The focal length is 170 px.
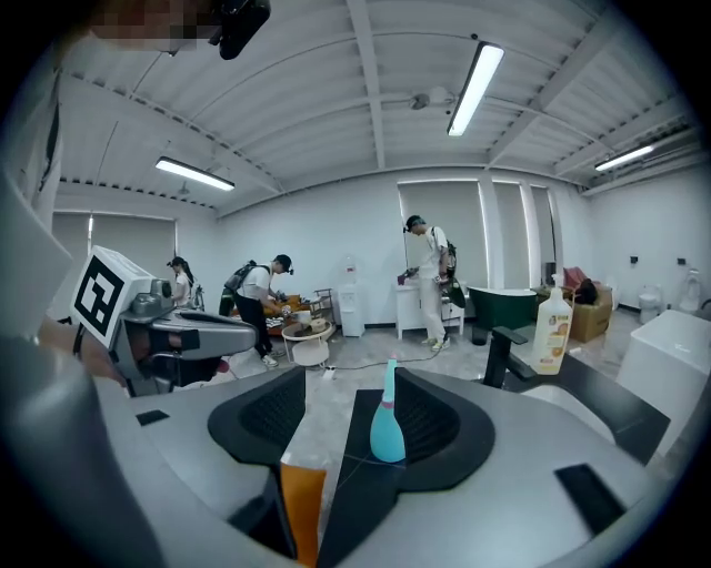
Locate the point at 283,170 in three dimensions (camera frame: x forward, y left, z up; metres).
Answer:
(2.278, 1.134, 1.829)

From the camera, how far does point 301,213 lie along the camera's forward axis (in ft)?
9.158

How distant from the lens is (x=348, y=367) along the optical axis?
176.8 centimetres

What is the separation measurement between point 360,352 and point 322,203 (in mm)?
2444

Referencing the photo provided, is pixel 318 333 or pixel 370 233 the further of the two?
pixel 370 233

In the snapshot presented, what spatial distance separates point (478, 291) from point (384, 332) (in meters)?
1.547

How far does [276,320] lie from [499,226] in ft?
13.300

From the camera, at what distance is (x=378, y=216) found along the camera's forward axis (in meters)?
2.606

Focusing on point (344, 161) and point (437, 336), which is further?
point (344, 161)

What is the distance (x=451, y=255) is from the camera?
70.78 inches

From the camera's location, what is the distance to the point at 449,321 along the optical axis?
7.126 ft

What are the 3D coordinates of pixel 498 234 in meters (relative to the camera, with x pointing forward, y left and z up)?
(2.268, -2.423, 0.836)

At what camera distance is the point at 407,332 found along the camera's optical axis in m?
2.529

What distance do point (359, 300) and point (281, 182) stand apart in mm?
2482

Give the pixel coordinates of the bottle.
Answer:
(387, 426)

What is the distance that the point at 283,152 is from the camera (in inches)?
73.06

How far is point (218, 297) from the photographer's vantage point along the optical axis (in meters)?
3.082

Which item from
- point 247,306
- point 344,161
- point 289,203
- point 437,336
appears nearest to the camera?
point 247,306
